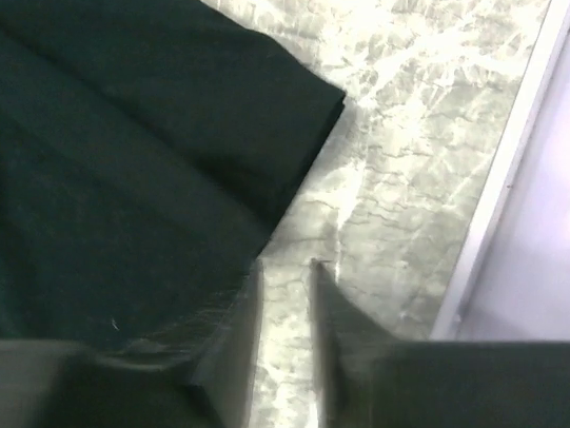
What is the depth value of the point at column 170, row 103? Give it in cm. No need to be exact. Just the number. 18
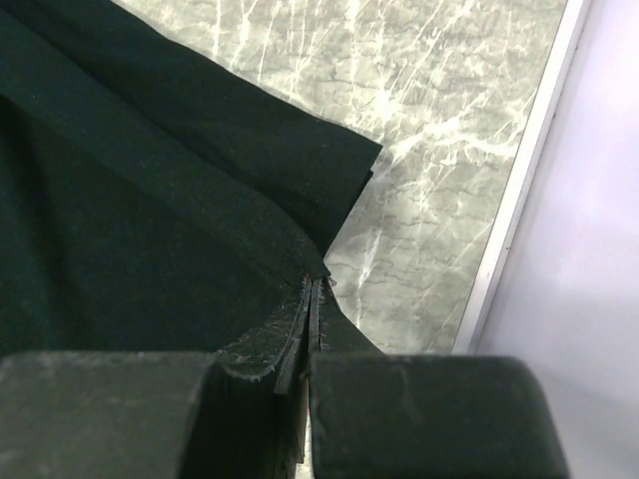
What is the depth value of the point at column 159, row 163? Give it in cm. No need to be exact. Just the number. 19
